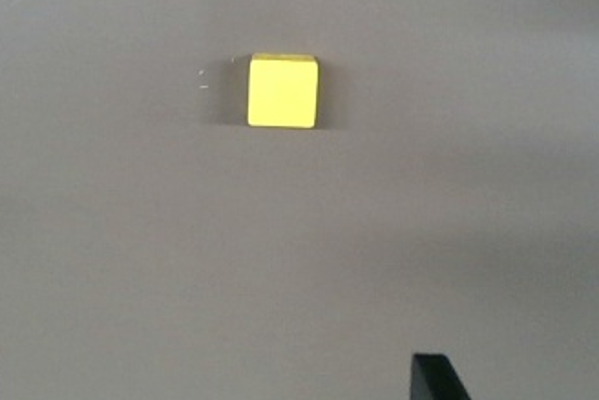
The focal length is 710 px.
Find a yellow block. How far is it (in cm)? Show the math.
Position in the image: (282, 79)
Edge pixels: (281, 127), (284, 56)
Span in the image = √((284 - 281)² + (127 - 56)²) = 71 px
Real span ≈ 5.2 cm
Distance = focal length × real span / span in the image = 710 × 5.2 / 71 = 52.0 cm
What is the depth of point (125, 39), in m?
0.571
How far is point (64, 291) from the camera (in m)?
0.613
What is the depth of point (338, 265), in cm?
60.1
